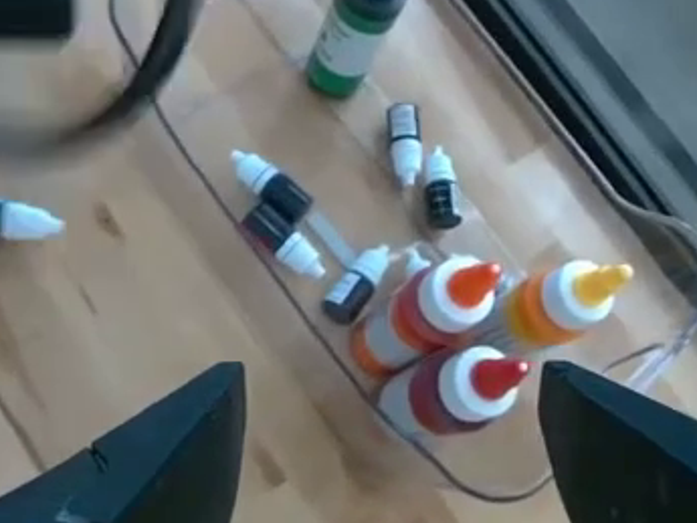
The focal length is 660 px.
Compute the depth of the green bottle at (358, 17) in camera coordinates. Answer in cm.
34.5

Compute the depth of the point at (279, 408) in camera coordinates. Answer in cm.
32.2

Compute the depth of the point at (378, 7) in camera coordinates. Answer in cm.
33.8

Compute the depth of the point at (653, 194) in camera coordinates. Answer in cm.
42.8

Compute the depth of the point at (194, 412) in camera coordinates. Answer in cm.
8.3

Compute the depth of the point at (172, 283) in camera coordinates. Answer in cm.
32.8

